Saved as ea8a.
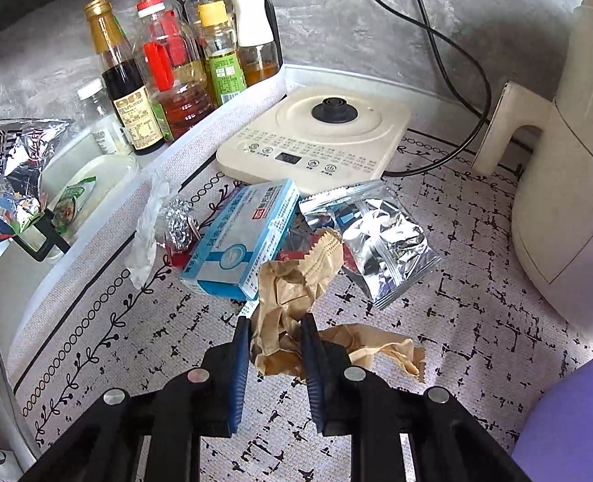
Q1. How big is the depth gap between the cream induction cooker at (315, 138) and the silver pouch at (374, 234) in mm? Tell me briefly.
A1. Around 94 millimetres deeper.

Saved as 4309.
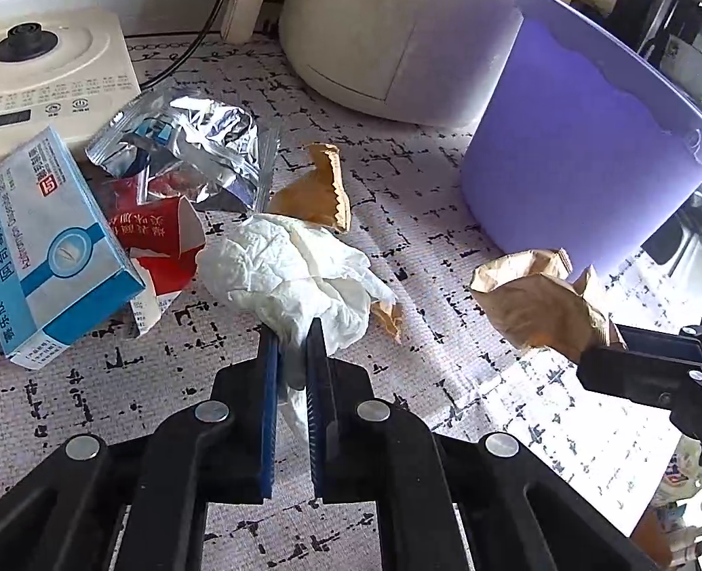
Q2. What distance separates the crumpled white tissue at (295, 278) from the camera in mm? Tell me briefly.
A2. 121 millimetres, roughly.

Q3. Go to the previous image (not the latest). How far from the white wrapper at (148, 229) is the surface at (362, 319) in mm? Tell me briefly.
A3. About 178 millimetres.

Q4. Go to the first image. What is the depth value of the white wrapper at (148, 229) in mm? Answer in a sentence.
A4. It's roughly 200 millimetres from the lens.

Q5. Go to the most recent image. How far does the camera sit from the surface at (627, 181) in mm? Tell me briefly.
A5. 196 millimetres or so.

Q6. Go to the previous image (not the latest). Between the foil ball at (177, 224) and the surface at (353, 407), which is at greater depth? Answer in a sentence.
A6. The foil ball at (177, 224) is more distant.

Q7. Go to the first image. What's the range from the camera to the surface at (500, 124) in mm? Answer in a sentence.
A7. It's 199 millimetres away.

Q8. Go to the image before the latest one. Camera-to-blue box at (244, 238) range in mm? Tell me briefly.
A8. About 198 millimetres from the camera.

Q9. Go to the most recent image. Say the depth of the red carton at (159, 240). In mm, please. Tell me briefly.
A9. 172 millimetres.

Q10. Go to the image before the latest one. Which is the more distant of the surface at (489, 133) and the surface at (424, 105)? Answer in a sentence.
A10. My answer is the surface at (424, 105).

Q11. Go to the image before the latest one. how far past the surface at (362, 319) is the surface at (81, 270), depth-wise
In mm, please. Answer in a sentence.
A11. The surface at (81, 270) is farther by 34 millimetres.

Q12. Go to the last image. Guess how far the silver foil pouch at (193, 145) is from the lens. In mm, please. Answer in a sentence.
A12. It's about 198 millimetres away.

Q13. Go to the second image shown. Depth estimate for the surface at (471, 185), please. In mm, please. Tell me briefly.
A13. Maybe 293 millimetres.

